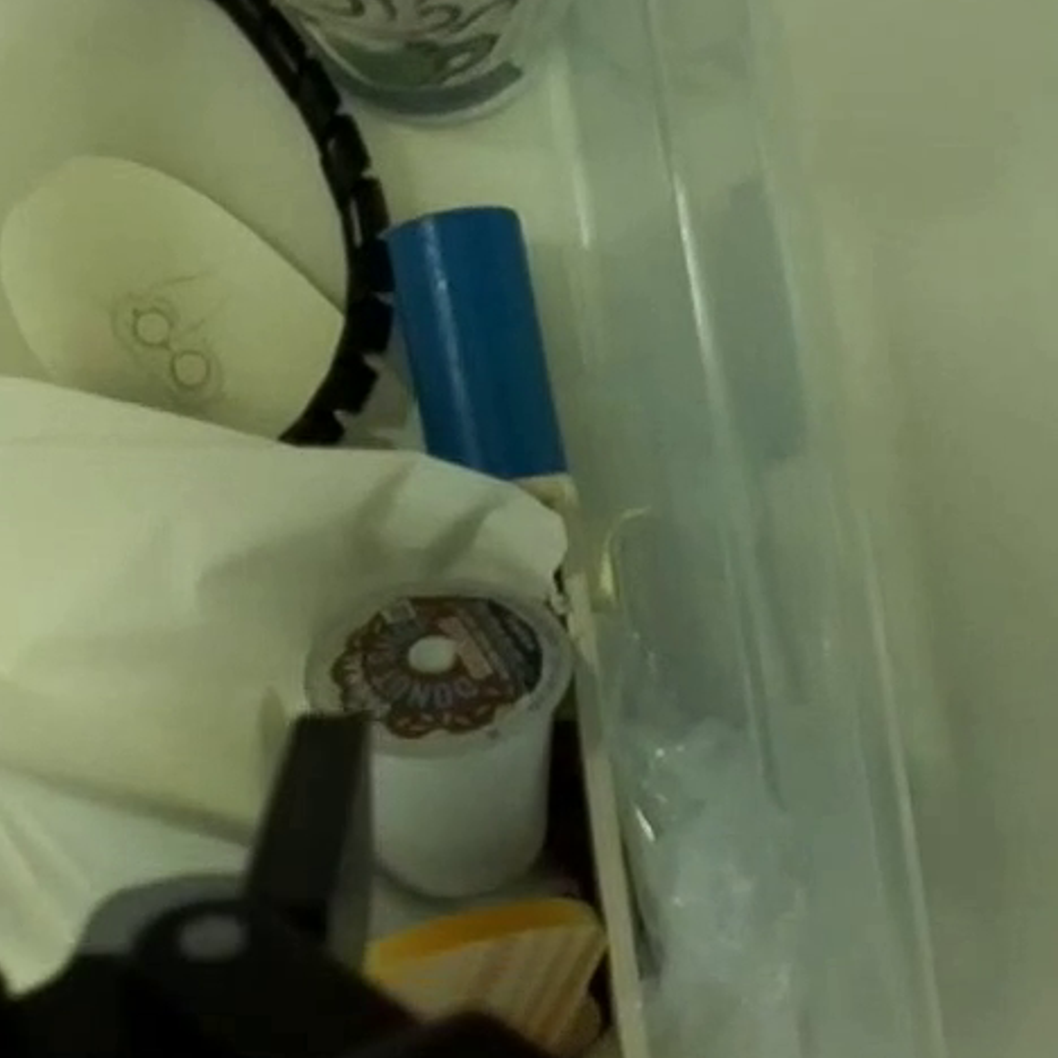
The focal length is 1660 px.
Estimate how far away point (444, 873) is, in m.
0.317
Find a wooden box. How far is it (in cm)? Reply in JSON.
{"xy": [622, 894], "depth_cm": 31.1}
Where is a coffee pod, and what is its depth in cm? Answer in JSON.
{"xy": [462, 792], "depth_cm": 30.0}
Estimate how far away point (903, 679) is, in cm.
37.7
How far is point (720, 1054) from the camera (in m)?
0.318
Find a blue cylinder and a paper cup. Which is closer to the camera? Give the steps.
Blue cylinder: pixel (478, 340), depth ≈ 35.2 cm
Paper cup: pixel (419, 14), depth ≈ 29.0 cm
Comparison: 29.0 < 35.2
Closer: paper cup
